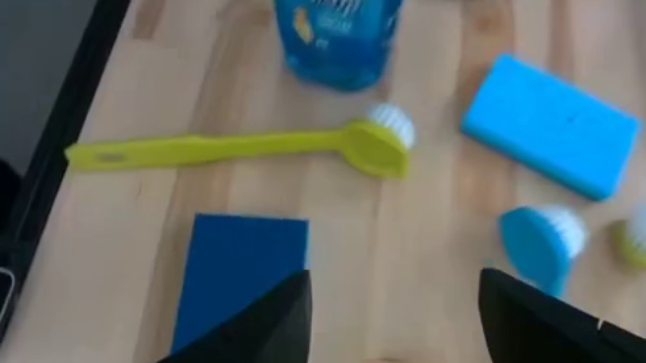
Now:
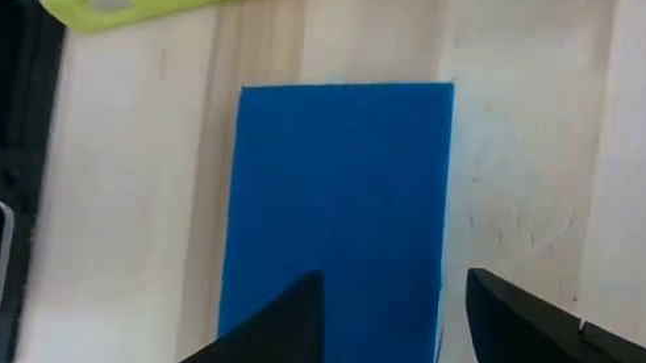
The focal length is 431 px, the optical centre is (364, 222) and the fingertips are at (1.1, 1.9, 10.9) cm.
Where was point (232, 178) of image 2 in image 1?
[187, 262]
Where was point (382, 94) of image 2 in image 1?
[273, 223]
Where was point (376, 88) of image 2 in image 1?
[270, 220]
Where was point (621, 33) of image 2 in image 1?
[383, 203]
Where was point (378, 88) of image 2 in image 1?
[271, 220]
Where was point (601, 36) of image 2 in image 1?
[375, 204]
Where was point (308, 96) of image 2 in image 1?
[235, 220]
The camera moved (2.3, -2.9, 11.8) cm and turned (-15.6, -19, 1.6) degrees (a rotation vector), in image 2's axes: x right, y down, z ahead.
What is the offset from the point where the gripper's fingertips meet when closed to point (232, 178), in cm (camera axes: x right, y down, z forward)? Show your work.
Same point in image 1: (187, 262)
Lens distortion: small
Without the rotation = (187, 262) rotated by (15.6, 19, -1.6) degrees = (338, 147)
Disparity in x = 338 - 232 = 106 px
Pixels from centre = 338 - 364 = -26 px
Depth = (focal length * move right - pixels from centre * move ahead) / disparity = (431 * 2.3 - (-26) * 11.8) / 106 = (991.3 - (-306.8)) / 106 = 1298.1 / 106 = 12.2 cm
Right of the camera = (x - centre x) * depth / focal length = (232 - 364) * 12.2 / 431 = -3.7 cm
Down from the camera = (y - centre y) * depth / focal length = (178 - 222) * 12.2 / 431 = -1.2 cm
Offset = (right, down, depth) - fingertips = (-3.7, -1.2, 12.2) - (1.1, 1.9, 10.9) = (-4.8, -3.1, 1.3) cm
If I closed now, would that point be between the fingertips? no
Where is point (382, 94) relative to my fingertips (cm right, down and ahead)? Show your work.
Same point in image 1: (273, 223)
Lens distortion: small
Without the rotation = (273, 223) rotated by (15.6, 19, -1.6) degrees = (416, 103)
Disparity in x = 416 - 382 = 34 px
Pixels from centre = 416 - 364 = 52 px
Depth = (focal length * move right - pixels from centre * move ahead) / disparity = (431 * 2.3 - 52 * 11.8) / 34 = (991.3 - 613.6) / 34 = 377.7 / 34 = 11.1 cm
Right of the camera = (x - centre x) * depth / focal length = (382 - 364) * 11.1 / 431 = 0.5 cm
Down from the camera = (y - centre y) * depth / focal length = (94 - 222) * 11.1 / 431 = -3.3 cm
Offset = (right, down, depth) - fingertips = (0.5, -3.3, 11.1) - (1.1, 1.9, 10.9) = (-0.6, -5.2, 0.2) cm
If I closed now, would that point be between the fingertips? no
